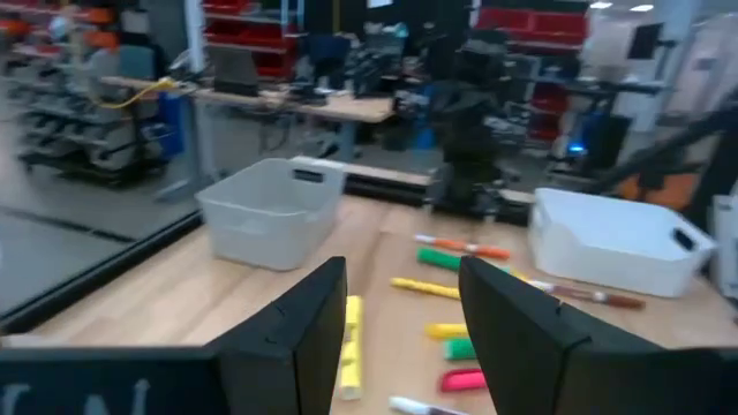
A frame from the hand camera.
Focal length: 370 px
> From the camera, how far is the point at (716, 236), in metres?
0.54 metres
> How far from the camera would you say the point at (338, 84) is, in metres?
2.78 metres
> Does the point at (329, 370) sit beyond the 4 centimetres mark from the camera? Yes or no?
yes
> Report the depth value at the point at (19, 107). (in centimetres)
260 centimetres
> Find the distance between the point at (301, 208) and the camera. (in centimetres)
62 centimetres
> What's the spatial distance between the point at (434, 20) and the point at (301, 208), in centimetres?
400 centimetres
